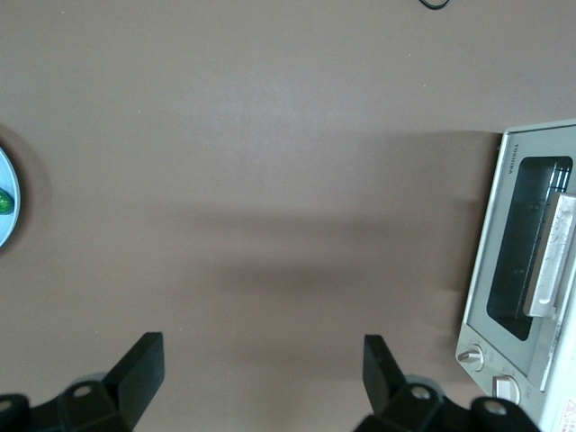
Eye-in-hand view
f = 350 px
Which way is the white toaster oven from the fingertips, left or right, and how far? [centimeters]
right by 28.6
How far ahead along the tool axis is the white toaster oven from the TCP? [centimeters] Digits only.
25.5
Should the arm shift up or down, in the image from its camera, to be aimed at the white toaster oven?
down
